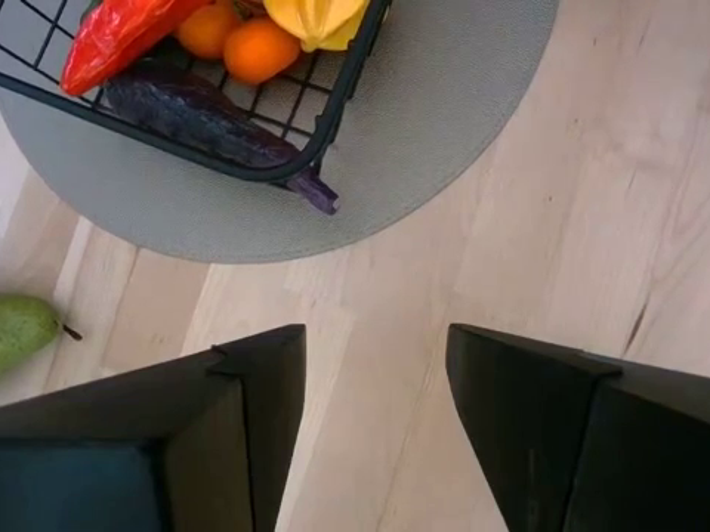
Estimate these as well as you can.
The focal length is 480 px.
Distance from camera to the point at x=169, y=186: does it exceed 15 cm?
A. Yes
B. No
A.
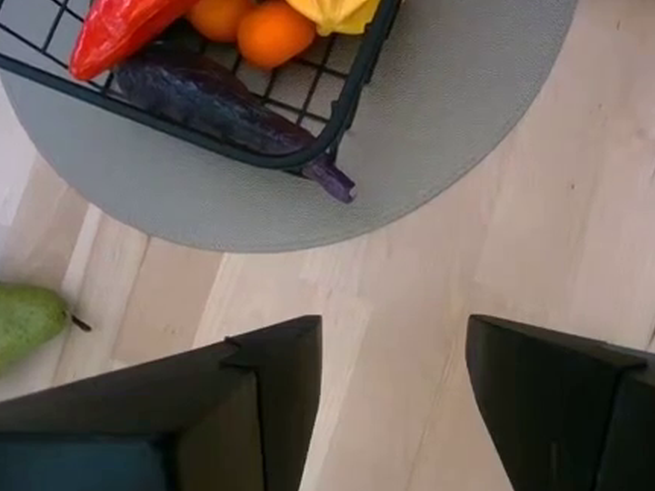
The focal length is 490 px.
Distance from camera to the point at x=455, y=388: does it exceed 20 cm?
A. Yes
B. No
A.
